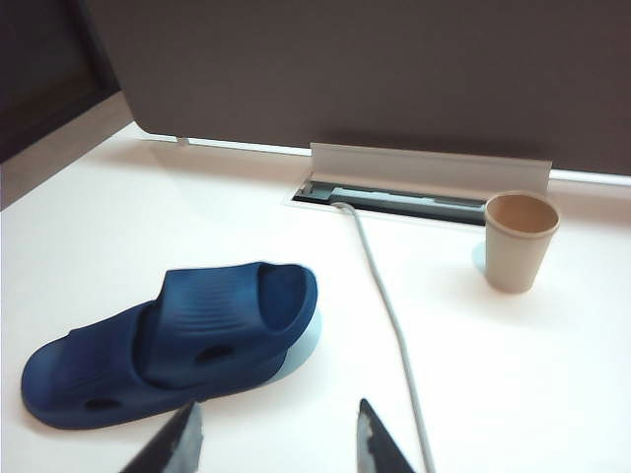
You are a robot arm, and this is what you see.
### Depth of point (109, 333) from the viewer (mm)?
461 millimetres

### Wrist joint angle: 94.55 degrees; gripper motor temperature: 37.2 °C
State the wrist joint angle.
94.55 degrees

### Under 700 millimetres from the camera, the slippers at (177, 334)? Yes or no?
yes

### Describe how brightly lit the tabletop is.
Very bright, nearly washed out

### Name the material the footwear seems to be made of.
Foam or rubber

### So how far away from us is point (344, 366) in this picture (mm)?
474 millimetres

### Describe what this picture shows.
Dark blue slippers, a beige cup and a pale cable are on a white table with a dark panel behind it, and the tips of a gripper show at the bottom edge.

